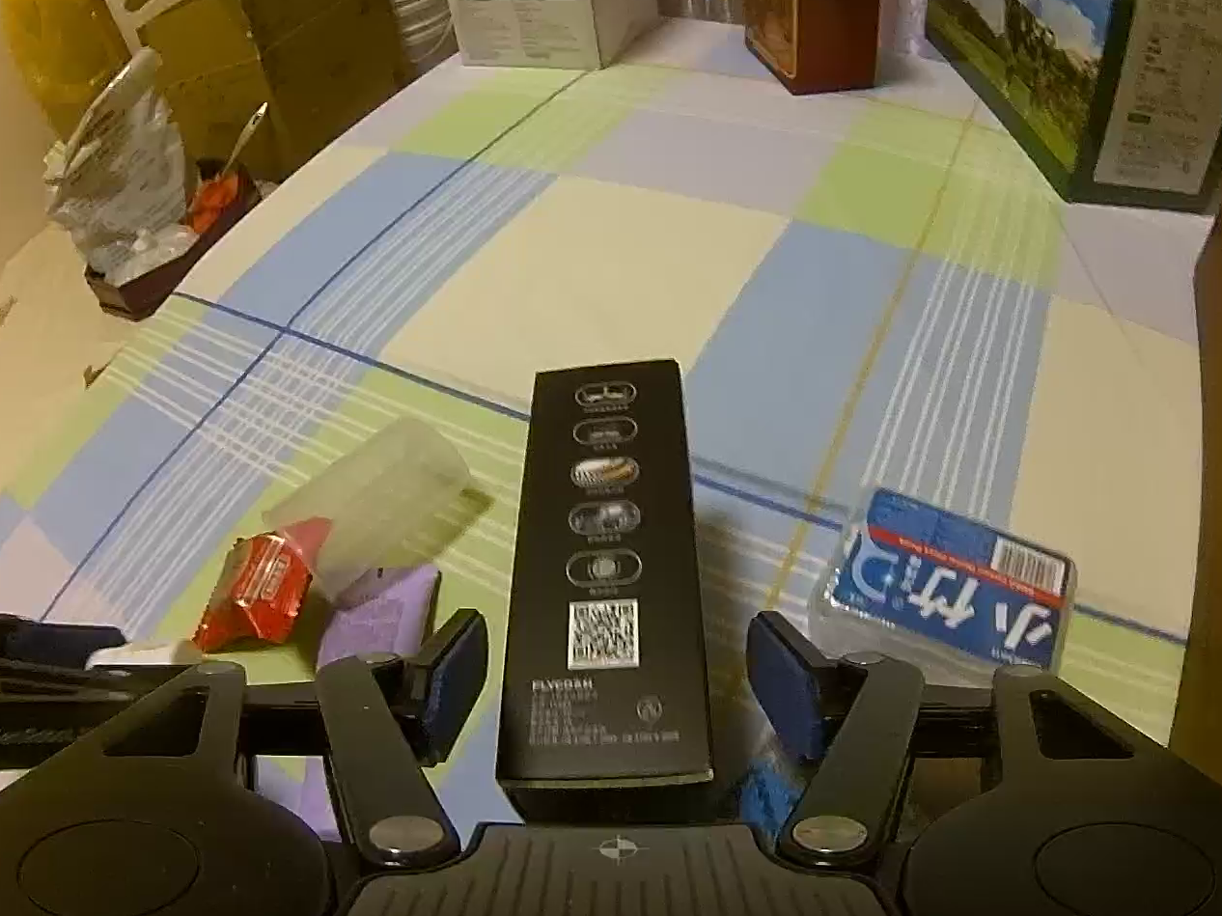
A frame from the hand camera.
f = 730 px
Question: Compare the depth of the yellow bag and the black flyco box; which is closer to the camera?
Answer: the black flyco box

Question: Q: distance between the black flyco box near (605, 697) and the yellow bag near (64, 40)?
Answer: 155.8 cm

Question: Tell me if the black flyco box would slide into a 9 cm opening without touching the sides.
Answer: yep

